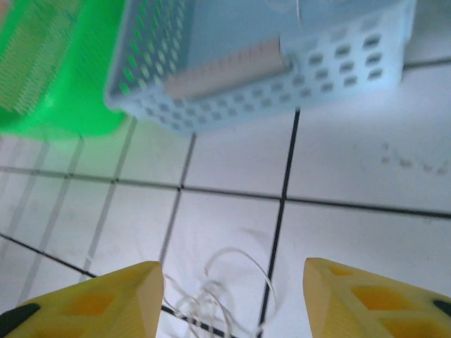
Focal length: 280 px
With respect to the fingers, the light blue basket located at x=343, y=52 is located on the right.
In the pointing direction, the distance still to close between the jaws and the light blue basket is 9.9cm.
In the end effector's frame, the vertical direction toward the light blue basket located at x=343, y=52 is up.
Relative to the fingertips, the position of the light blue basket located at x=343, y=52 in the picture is higher.
